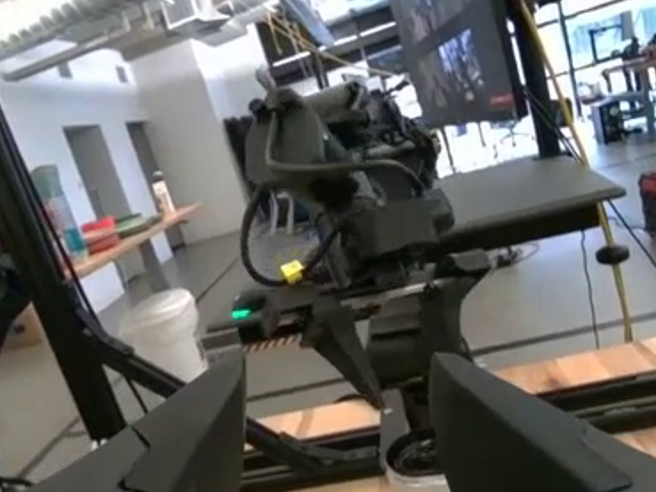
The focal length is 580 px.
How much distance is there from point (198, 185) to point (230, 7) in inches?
65.66

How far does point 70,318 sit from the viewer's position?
1.980ft

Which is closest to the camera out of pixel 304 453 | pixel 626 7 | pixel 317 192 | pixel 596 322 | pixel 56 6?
pixel 317 192

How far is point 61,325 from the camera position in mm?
603

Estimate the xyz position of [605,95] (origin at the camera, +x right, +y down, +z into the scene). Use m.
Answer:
(2.425, -1.320, 5.269)

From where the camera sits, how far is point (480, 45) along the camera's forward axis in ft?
3.138

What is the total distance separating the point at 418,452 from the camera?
1.225ft

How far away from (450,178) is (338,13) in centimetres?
417.8

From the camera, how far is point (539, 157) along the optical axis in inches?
55.49

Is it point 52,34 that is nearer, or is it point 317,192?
point 317,192

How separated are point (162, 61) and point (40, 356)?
9.782 ft

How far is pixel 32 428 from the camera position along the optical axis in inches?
122.17

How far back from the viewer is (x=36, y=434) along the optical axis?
9.864 ft

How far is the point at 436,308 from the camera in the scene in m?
0.447

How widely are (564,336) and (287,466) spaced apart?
2288 mm

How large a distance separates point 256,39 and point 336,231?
18.658ft

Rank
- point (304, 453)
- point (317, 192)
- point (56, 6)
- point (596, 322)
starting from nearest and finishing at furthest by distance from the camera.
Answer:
point (317, 192) → point (304, 453) → point (596, 322) → point (56, 6)

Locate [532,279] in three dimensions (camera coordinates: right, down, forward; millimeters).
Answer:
(1182, 201, 3414)

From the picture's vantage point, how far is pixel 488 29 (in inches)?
35.79

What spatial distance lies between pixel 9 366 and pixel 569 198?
478.0 centimetres

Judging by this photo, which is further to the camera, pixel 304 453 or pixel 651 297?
pixel 651 297

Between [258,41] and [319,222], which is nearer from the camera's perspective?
[319,222]

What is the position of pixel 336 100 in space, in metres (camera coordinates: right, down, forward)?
(0.006, -0.116, 0.470)
